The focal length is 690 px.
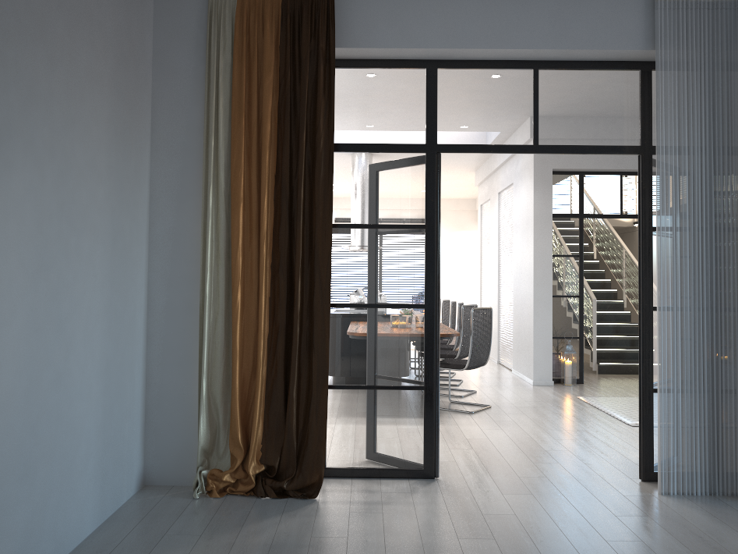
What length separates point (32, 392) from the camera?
279 centimetres

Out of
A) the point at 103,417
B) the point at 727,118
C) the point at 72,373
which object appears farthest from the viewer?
the point at 727,118

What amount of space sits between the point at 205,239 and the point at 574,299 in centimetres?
591

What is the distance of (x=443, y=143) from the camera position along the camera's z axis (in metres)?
4.48

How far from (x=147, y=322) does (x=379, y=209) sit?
5.29 ft

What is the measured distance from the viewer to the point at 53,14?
290 centimetres

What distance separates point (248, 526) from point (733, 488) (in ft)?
9.39

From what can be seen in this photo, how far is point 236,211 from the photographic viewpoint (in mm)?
4139

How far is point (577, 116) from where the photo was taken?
14.7 ft

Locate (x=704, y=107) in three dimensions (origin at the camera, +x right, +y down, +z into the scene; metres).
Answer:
(2.05, -1.04, 4.22)

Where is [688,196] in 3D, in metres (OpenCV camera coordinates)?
(1.95, -0.49, 4.23)

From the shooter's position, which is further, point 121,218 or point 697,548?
point 121,218

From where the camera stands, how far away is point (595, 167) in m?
8.67

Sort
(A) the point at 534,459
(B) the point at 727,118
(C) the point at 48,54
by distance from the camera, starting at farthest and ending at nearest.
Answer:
1. (A) the point at 534,459
2. (B) the point at 727,118
3. (C) the point at 48,54

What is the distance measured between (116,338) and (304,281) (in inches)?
43.4

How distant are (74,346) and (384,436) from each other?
206 cm

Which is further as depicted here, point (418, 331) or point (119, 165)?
point (418, 331)

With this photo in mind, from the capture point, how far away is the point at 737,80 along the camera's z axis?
4.23 m

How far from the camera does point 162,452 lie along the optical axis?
423 centimetres

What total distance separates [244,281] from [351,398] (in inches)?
40.5

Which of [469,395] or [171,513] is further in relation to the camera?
[469,395]

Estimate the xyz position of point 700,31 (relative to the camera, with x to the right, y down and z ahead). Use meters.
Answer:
(2.04, -1.50, 4.23)

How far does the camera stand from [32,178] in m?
2.75
